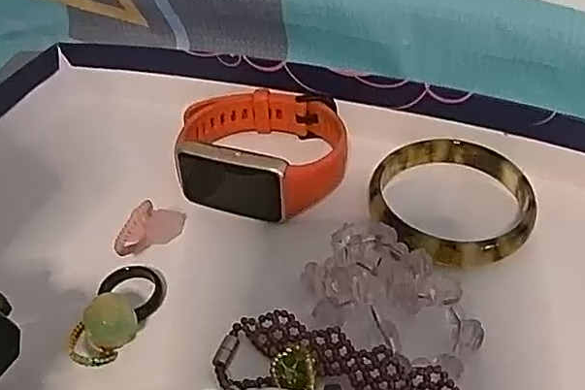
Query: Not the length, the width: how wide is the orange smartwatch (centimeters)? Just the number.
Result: 6.2
